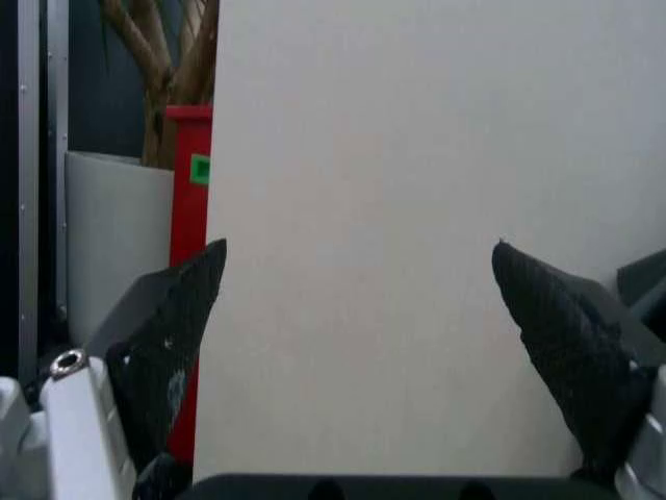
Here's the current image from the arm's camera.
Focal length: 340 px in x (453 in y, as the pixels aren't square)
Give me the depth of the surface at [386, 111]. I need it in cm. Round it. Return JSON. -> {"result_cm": 39}
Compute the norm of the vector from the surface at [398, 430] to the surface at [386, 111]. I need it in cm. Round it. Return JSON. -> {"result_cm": 29}
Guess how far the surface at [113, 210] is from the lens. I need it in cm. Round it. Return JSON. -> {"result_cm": 81}
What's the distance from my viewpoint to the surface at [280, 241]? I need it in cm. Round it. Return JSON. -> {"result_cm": 43}
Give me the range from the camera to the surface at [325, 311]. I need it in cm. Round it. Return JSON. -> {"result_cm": 42}
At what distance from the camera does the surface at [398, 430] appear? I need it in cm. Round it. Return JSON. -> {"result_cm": 41}
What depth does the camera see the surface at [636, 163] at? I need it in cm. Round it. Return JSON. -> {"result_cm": 34}
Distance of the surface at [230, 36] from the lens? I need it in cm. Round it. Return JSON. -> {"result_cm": 43}
